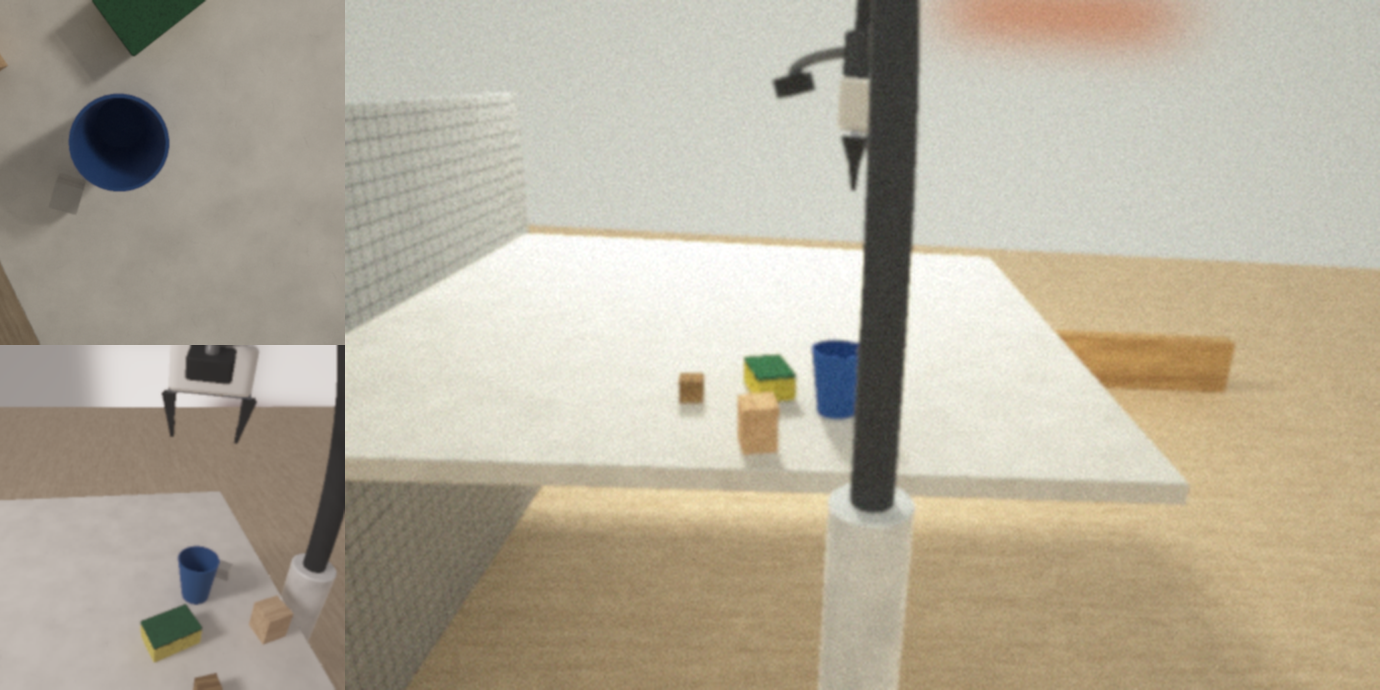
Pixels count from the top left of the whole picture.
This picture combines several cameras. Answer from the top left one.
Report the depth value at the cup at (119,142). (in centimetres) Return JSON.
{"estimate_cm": 40.5}
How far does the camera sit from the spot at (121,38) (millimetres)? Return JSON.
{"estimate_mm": 344}
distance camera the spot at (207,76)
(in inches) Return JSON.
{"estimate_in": 15.8}
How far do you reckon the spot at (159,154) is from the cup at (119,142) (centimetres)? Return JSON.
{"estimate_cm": 8.3}
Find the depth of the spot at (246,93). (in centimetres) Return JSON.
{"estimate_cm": 40.9}
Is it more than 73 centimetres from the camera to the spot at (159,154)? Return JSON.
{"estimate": false}
